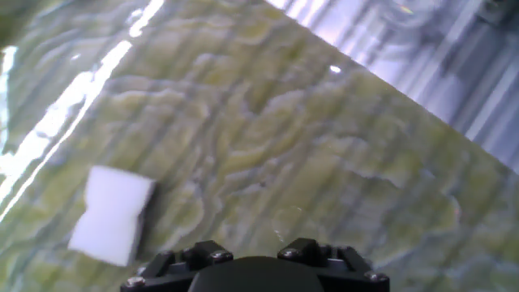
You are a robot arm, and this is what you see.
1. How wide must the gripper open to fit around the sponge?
The sponge: about 6.4cm.
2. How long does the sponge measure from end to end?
Estimated 10.3cm.
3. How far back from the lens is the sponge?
It's 41.4cm away.
